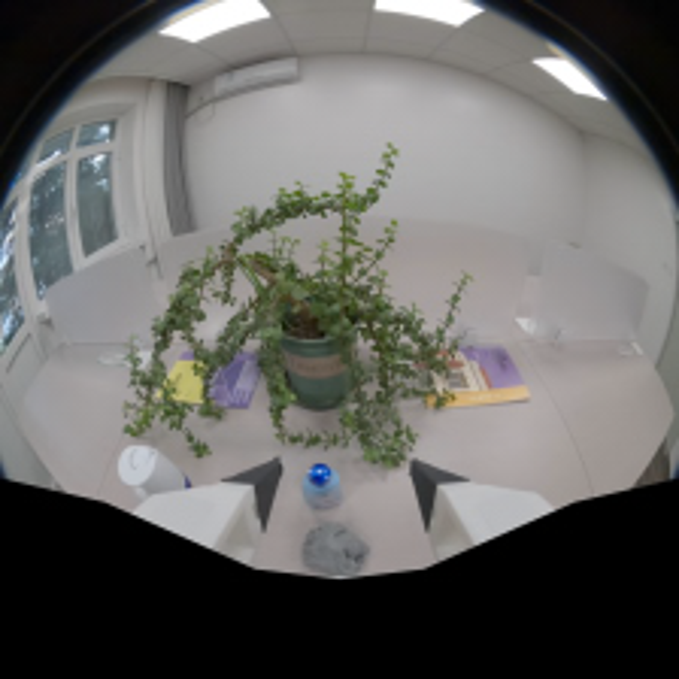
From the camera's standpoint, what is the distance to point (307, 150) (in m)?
1.422

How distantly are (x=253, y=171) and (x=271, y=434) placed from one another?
1797 millimetres

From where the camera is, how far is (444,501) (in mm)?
86

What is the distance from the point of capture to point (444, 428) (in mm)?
439

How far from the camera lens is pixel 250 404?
505 millimetres

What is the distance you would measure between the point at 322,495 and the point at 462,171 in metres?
1.974

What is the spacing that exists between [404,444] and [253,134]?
6.530ft

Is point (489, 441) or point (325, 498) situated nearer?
point (325, 498)

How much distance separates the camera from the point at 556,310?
57.0 cm

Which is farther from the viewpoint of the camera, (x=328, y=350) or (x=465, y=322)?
(x=465, y=322)

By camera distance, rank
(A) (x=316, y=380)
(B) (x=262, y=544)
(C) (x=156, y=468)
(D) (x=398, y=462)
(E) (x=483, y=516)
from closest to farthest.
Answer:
(E) (x=483, y=516)
(C) (x=156, y=468)
(B) (x=262, y=544)
(D) (x=398, y=462)
(A) (x=316, y=380)

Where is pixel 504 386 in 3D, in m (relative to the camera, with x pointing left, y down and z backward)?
(-0.364, 0.100, -0.498)

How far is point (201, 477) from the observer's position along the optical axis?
0.364 m

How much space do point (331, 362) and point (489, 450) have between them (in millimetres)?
324

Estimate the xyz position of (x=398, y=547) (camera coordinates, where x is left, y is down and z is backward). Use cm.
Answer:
(-8.1, 28.4, -27.5)

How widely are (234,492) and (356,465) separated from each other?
34.2cm

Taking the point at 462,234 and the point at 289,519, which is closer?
the point at 289,519

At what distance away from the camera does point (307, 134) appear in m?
1.354

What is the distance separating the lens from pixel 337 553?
24.8 cm

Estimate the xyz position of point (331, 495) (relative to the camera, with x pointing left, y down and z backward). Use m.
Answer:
(0.010, 0.202, -0.305)

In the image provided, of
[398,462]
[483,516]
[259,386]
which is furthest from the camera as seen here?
[259,386]

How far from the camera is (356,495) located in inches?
13.79

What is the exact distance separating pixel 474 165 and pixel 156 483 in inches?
83.85
